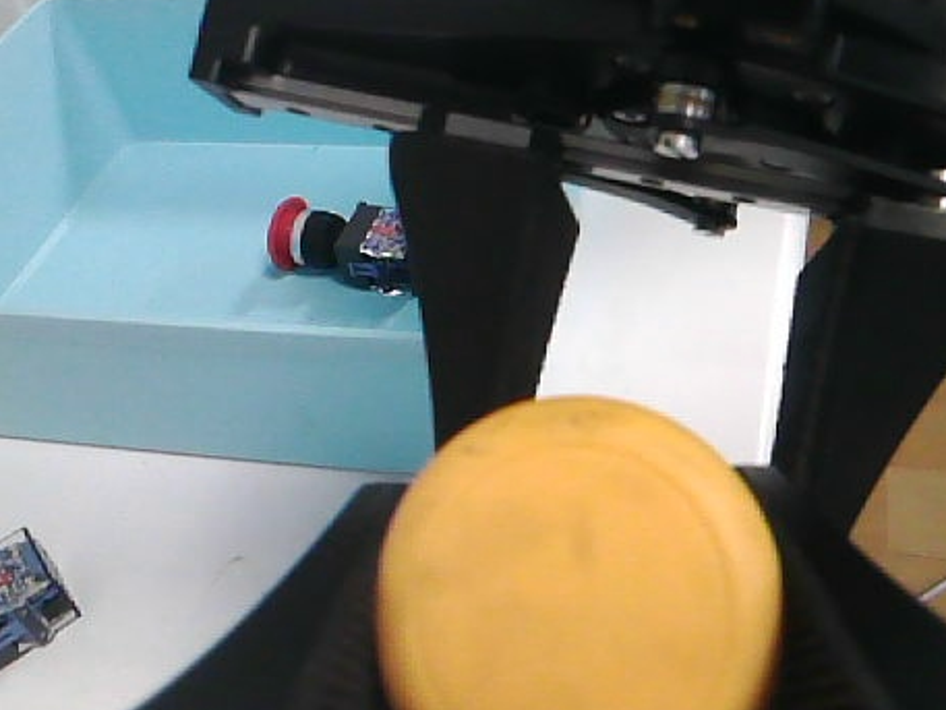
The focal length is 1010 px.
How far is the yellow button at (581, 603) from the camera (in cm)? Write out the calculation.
Real size ≈ 3.6 cm
Edge pixels: (377, 603), (779, 603)
Size in the image = 779 − 377 = 402 px
Distance from the camera = focal length × real size / size in the image = 1010 × 3.6 / 402 = 9.0 cm
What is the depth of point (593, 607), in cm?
9.0
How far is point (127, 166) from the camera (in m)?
0.608
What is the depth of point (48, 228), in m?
0.566
